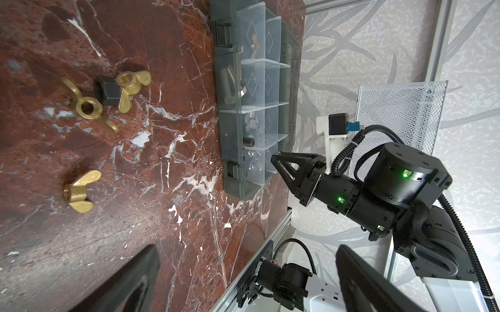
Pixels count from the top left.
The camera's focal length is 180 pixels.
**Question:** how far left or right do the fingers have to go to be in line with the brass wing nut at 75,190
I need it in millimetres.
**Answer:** Left 142 millimetres

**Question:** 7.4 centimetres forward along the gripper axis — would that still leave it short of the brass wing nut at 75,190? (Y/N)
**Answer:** N

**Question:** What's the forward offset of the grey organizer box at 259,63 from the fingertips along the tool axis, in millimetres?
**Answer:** Approximately 261 millimetres

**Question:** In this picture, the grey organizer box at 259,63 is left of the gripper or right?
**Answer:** Right

